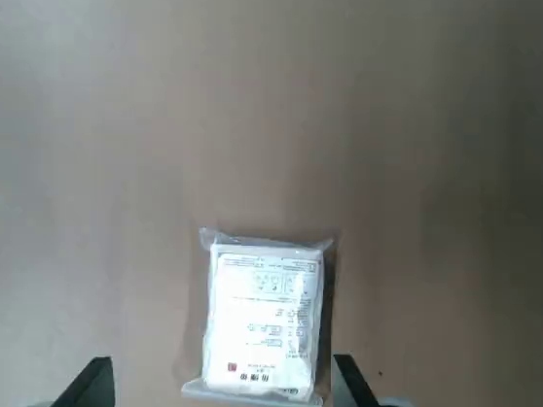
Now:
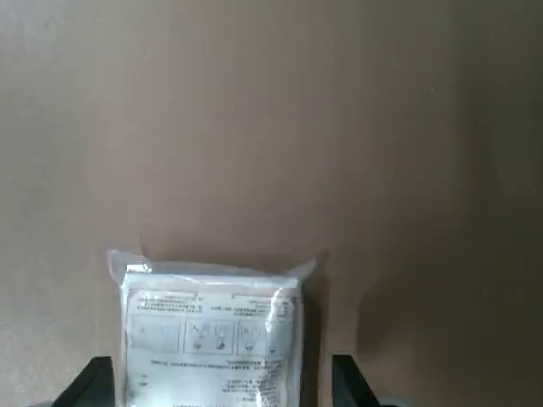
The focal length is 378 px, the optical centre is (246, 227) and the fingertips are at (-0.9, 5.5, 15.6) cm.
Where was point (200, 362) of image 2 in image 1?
[262, 297]
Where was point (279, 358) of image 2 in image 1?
[309, 297]
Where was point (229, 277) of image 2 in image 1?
[279, 247]
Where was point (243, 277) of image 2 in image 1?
[288, 247]
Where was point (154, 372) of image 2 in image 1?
[233, 304]
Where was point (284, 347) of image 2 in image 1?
[312, 290]
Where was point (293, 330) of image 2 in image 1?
[318, 280]
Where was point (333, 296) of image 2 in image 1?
[343, 262]
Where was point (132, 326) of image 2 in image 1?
[220, 276]
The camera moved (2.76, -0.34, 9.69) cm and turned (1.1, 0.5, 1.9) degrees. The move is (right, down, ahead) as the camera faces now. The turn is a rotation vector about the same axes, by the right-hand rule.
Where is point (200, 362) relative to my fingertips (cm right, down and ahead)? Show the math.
In image 1: (262, 297)
Lens distortion: small
With the camera's turn undone = (262, 297) rotated by (-1.1, -0.5, -1.9) degrees = (261, 304)
Disparity in x = 261 − 200 = 61 px
Pixels from centre = 261 − 246 = 15 px
Depth = (focal length × move right − pixels from centre × move ahead) ÷ disparity = (378 × 2.76 − 15 × 9.69) ÷ 61 = (1043.28 − 145.35) ÷ 61 = 897.93 ÷ 61 = 14.7 cm
Right of the camera = (x − centre x) × depth ÷ focal length = (200 − 246) × 14.7 ÷ 378 = -1.8 cm
Down from the camera = (y − centre y) × depth ÷ focal length = (362 − 227) × 14.7 ÷ 378 = 5.2 cm
From the fingertips = (right, down, depth) − fingertips = (-1.8, 5.2, 14.7) − (-0.9, 5.5, 15.6) = (-0.9, -0.3, -0.9) cm
Between the fingers? yes
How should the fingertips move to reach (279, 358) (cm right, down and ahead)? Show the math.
In image 1: (309, 297)
Lens distortion: small
With the camera's turn undone = (309, 297) rotated by (-1.1, -0.5, -1.9) degrees = (308, 302)
Disparity in y = 302 − 358 = -56 px
Pixels from centre = 302 − 227 = 75 px
Depth = (focal length × move down − pixels from centre × move ahead) ÷ disparity = (378 × (-0.34) − 75 × 9.69) ÷ (-56) = (-128.52 − 726.75) ÷ (-56) = -855.27 ÷ (-56) = 15.3 cm
Right of the camera = (x − centre x) × depth ÷ focal length = (279 − 246) × 15.3 ÷ 378 = 1.3 cm
Down from the camera = (y − centre y) × depth ÷ focal length = (358 − 227) × 15.3 ÷ 378 = 5.3 cm
From the fingertips = (right, down, depth) − fingertips = (1.3, 5.3, 15.3) − (-0.9, 5.5, 15.6) = (2.2, -0.2, -0.3) cm
Between the fingers? maybe
